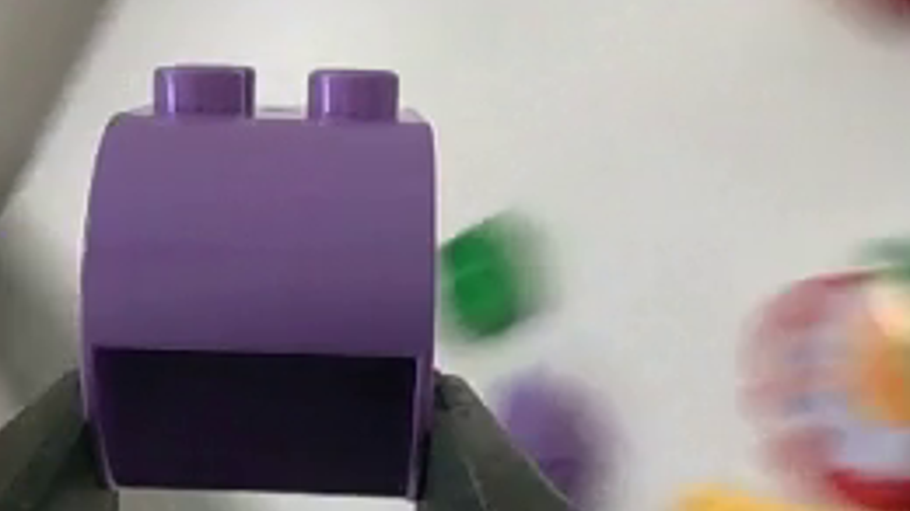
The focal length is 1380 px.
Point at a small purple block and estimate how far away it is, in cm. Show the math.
Location: (260, 239)
Opposite edges: (254, 488), (262, 114)
Apparent size = sqrt((262 - 254)**2 + (488 - 114)**2) = 374 px
Real size ~ 3.8 cm
Distance = focal length * real size / apparent size = 1380 * 3.8 / 374 = 14.0 cm
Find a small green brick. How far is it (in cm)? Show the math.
Location: (491, 292)
Opposite edges: (484, 222), (493, 334)
Apparent size = sqrt((493 - 484)**2 + (334 - 222)**2) = 112 px
Real size ~ 3.8 cm
Distance = focal length * real size / apparent size = 1380 * 3.8 / 112 = 46.8 cm
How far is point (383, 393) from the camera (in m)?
0.13
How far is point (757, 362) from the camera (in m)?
0.40
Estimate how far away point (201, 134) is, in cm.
13.3
